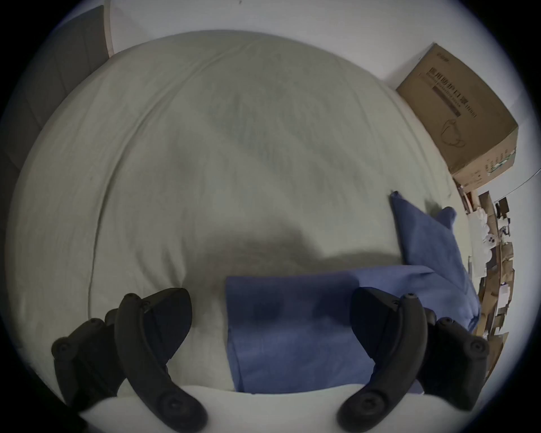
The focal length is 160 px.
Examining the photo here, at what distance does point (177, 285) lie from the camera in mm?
78

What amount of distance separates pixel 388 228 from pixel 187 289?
173 millimetres

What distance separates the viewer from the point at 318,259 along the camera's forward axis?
0.338 feet

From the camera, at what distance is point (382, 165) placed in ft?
0.522

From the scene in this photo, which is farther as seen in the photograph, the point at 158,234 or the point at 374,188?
the point at 374,188

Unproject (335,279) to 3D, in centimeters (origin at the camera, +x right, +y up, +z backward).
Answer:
(4.2, -4.0, -9.3)

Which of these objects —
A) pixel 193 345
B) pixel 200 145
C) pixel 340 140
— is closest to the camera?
pixel 193 345

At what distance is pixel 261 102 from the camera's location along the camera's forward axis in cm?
14.2

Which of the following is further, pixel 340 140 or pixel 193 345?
pixel 340 140

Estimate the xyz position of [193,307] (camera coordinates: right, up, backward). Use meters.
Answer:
(-0.045, -0.053, -0.077)

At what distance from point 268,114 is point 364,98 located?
0.268 meters

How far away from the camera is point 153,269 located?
0.077m

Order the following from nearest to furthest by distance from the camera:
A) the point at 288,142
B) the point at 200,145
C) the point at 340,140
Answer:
the point at 200,145
the point at 288,142
the point at 340,140

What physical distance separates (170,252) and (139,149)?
3.58 inches

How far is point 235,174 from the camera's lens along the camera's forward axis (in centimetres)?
10.8

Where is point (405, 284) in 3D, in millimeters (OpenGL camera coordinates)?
(114, -57, -96)

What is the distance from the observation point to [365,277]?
9.3 cm

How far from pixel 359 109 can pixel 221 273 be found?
30.1cm

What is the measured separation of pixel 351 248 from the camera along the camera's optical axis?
0.112 m

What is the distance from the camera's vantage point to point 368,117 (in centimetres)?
19.9

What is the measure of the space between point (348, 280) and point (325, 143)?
12.4cm

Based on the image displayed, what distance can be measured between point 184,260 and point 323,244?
0.091m

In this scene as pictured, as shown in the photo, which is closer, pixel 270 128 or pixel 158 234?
pixel 158 234
